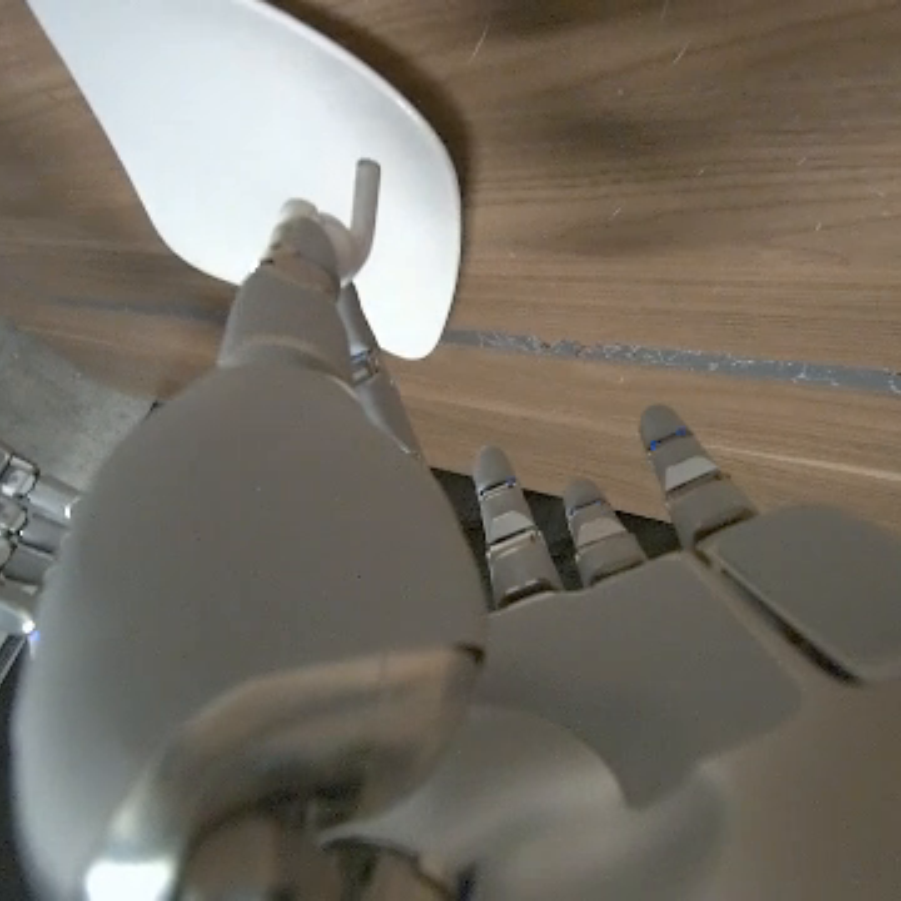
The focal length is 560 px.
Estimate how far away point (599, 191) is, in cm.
25.0
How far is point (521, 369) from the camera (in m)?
0.405
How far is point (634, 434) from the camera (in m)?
0.428
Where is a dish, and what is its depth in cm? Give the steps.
Location: (244, 113)
Opposite edges: (53, 47), (458, 249)
Size in the image = √((458 - 53)² + (249 - 47)²) = 453 px
Physical size ≈ 21.3 cm
Distance = focal length × physical size / size in the image = 560 × 21.3 / 453 = 26.3 cm
